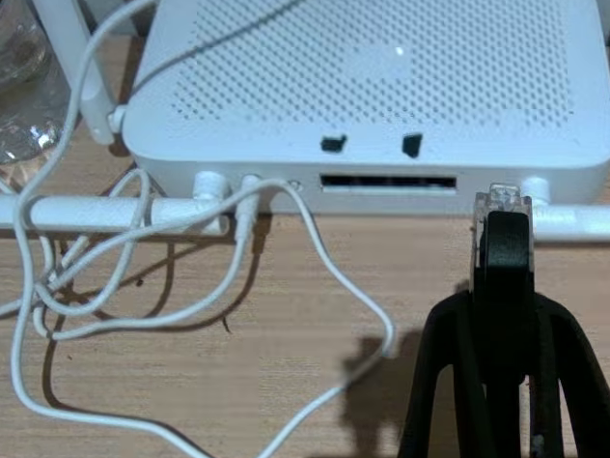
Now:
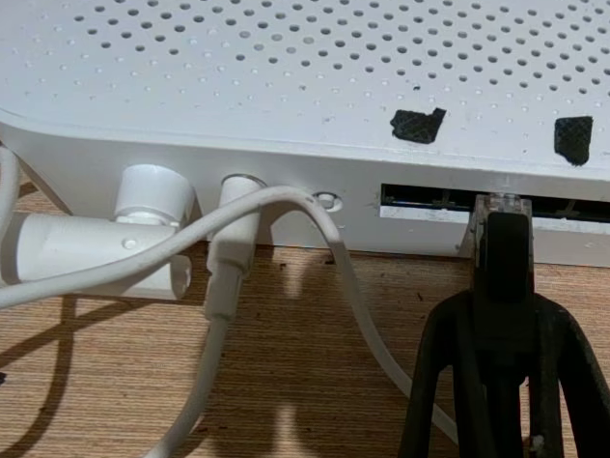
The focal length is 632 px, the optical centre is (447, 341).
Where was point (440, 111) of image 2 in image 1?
[344, 136]
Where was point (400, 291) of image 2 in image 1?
[340, 233]
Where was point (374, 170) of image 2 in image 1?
[315, 168]
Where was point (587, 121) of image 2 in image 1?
[419, 135]
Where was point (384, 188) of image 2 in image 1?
[322, 177]
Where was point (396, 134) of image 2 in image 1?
[323, 149]
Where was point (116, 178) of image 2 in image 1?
[192, 179]
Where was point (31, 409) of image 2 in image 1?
[156, 295]
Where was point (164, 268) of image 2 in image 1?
[216, 219]
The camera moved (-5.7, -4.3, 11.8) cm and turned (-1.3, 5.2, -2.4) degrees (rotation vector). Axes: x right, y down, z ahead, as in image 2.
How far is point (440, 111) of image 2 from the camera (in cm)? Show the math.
Match in image 1: (344, 136)
Lens distortion: small
Corrected for the turn = (344, 136) rotated by (1.3, -5.2, 2.4) degrees = (292, 111)
Shift in x = 292 - 440 = -148 px
Pixels from centre = 292 - 447 = -155 px
Depth = (focal length × move right - pixels from centre × move ahead) / shift = (632 × (-5.7) - (-155) × 11.8) / (-148) = (-3602.4 - (-1829)) / (-148) = -1773.4 / (-148) = 12.0 cm
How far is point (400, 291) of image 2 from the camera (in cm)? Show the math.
Match in image 1: (340, 233)
Lens distortion: small
Corrected for the turn = (340, 233) rotated by (1.3, -5.2, 2.4) degrees = (284, 210)
Shift in x = 284 - 400 = -116 px
Pixels from centre = 284 - 447 = -163 px
Depth = (focal length × move right - pixels from centre × move ahead) / shift = (632 × (-5.7) - (-163) × 11.8) / (-116) = (-3602.4 - (-1923.4)) / (-116) = -1679 / (-116) = 14.5 cm
